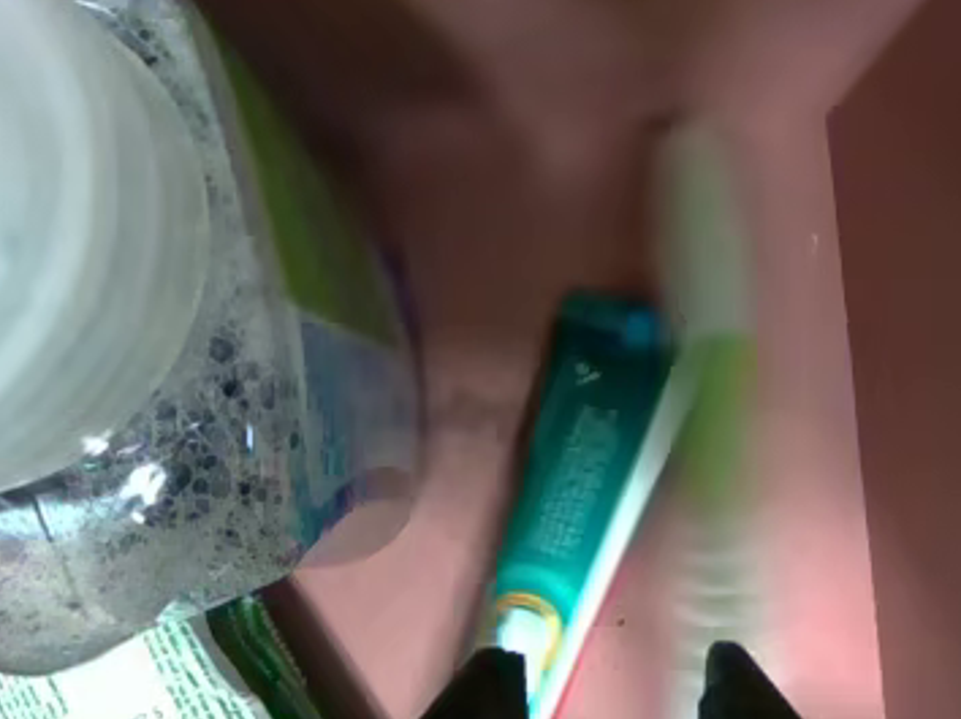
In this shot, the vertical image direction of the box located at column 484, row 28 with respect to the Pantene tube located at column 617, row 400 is up.
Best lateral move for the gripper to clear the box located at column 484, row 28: right.
